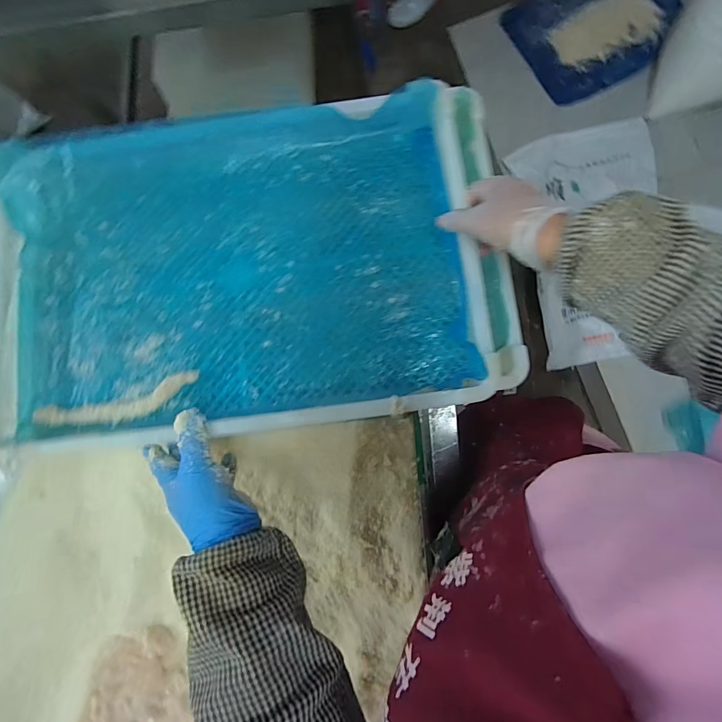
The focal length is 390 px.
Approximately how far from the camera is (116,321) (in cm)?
51.8

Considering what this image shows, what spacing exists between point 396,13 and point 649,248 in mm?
1820

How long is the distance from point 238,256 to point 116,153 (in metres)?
0.22

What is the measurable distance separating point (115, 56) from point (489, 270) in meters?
1.68

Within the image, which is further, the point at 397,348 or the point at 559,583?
the point at 397,348

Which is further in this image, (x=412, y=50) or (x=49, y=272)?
(x=412, y=50)

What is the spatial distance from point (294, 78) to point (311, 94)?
8.4 cm

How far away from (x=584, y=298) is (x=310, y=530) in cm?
42.6

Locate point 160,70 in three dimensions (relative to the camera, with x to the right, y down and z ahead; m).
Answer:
(-0.614, -0.900, 1.213)

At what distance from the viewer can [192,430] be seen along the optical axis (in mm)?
404

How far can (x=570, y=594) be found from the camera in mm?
202

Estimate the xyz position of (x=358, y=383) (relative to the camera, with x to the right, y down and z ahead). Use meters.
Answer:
(-0.001, 0.025, 0.467)

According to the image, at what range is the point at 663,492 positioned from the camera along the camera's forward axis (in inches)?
8.21

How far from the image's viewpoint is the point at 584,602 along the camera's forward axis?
193mm

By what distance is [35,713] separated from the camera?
594mm

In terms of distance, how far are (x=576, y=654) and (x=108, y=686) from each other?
1.974 feet

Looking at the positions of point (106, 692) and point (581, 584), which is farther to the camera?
point (106, 692)

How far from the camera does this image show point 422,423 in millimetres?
577

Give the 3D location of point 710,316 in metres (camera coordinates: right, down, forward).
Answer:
(0.244, -0.031, 0.258)

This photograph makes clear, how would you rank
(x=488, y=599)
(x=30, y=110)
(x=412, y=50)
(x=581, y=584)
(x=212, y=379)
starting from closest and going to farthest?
(x=581, y=584) → (x=488, y=599) → (x=212, y=379) → (x=412, y=50) → (x=30, y=110)

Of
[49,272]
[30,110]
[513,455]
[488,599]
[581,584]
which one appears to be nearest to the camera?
[581,584]

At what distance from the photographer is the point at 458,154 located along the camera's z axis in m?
0.46

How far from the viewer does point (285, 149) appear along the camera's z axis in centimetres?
52.4
